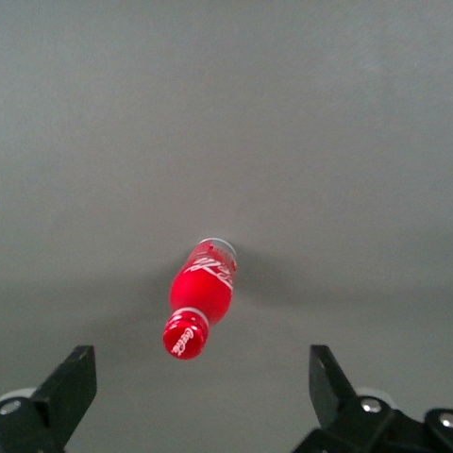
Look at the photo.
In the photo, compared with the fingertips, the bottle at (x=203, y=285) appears higher.
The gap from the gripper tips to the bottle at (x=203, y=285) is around 12.7 centimeters.
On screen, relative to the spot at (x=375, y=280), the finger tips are lower.
